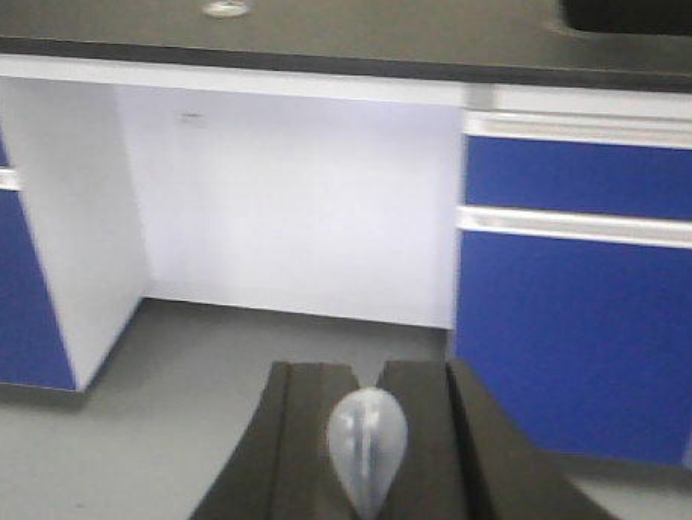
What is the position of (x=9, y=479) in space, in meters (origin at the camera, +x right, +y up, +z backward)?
(-0.560, -0.366, -1.298)

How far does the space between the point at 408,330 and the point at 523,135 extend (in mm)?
718

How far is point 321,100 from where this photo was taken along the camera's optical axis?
133.4 centimetres

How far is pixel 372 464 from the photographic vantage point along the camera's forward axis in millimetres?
92

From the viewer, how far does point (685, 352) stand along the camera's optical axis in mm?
1069

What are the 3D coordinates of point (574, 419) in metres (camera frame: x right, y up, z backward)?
(0.357, -0.248, -1.174)

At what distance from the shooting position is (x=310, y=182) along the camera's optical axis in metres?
1.432

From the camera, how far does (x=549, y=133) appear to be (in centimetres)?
93.4

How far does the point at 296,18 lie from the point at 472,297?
46.9 centimetres

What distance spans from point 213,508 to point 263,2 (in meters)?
1.099

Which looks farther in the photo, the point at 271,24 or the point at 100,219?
the point at 100,219

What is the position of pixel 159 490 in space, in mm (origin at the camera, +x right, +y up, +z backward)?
(-304, -377, -1264)

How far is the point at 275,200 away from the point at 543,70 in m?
0.704

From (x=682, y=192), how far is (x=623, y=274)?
5.52 inches

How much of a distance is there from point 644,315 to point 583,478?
379mm

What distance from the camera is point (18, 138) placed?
3.679ft

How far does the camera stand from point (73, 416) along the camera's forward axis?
4.638 feet

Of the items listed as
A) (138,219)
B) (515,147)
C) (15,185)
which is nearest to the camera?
(515,147)

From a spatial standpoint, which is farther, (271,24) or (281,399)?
(271,24)

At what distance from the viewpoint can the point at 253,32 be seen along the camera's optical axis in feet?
3.228

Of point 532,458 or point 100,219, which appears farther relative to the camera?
point 100,219

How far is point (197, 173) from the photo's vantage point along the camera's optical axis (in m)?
1.469

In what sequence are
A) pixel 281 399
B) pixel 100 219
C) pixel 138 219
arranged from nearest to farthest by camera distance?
1. pixel 281 399
2. pixel 100 219
3. pixel 138 219
